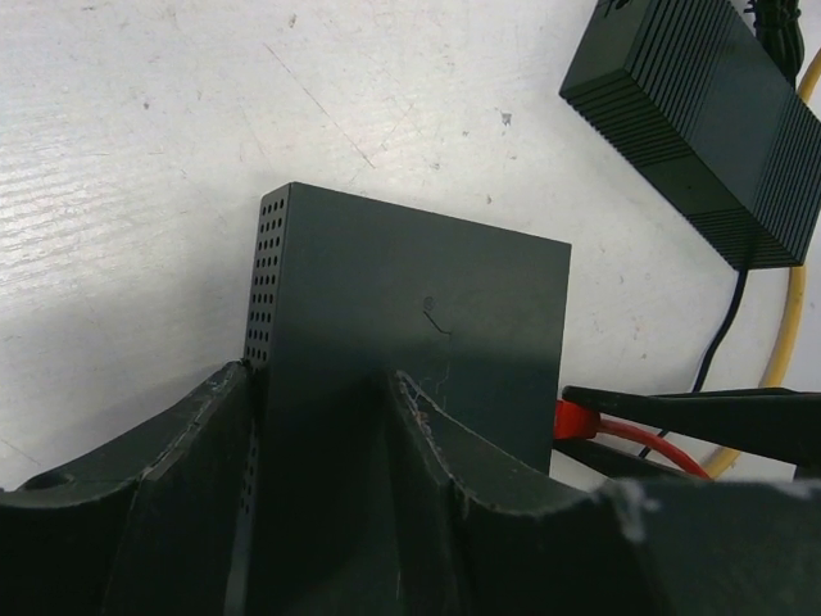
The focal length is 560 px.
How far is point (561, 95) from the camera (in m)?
0.214
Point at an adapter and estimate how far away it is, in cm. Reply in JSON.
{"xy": [677, 89], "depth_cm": 20.5}
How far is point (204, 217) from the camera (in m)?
0.156
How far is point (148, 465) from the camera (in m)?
0.081
